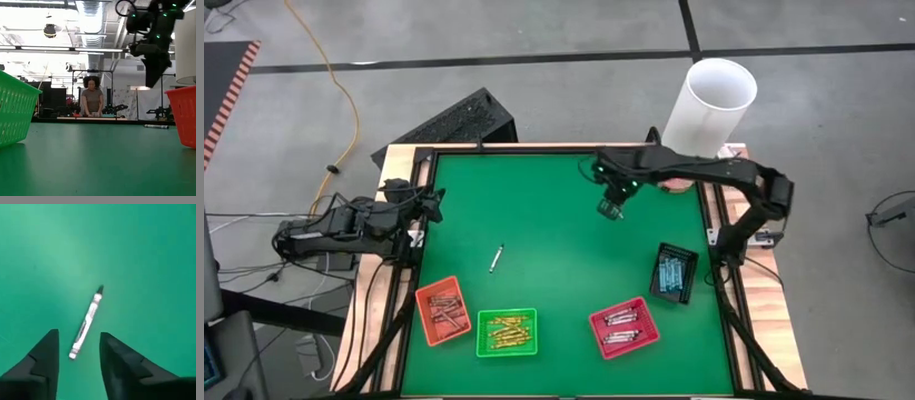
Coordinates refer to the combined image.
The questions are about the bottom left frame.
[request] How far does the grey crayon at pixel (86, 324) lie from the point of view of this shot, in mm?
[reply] Somewhere near 215 mm.
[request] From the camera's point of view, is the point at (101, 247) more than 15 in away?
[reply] no
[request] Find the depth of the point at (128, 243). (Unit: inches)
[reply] It's 8.7 in away.
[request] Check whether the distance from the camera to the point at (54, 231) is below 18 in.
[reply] yes
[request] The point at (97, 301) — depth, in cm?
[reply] 21.7 cm.
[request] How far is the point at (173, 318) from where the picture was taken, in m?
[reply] Estimated at 0.229 m.
